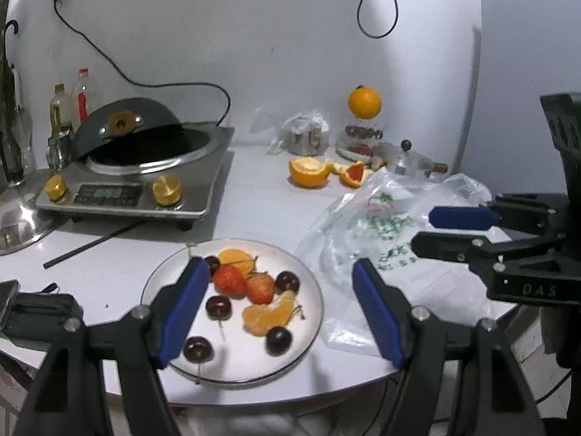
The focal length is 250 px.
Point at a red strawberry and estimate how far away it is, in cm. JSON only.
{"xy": [228, 278], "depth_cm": 25.3}
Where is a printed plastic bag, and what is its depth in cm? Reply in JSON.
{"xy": [375, 222], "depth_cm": 42.2}
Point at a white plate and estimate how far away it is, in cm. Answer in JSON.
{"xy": [242, 359], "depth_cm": 19.5}
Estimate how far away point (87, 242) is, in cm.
32.0
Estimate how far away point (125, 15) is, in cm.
51.0
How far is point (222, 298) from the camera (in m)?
0.23
